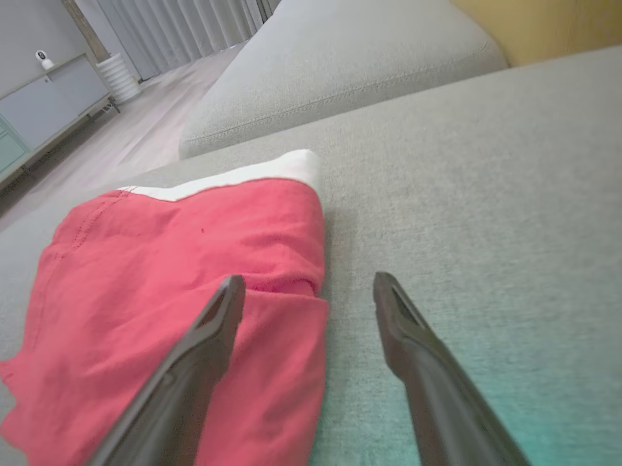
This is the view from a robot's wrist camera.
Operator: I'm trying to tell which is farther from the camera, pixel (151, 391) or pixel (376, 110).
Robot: pixel (376, 110)
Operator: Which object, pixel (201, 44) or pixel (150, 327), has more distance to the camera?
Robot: pixel (201, 44)
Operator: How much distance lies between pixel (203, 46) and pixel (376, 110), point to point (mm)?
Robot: approx. 3831 mm
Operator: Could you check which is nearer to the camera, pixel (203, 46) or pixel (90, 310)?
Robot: pixel (90, 310)
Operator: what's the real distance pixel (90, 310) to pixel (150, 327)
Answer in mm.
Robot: approx. 34 mm
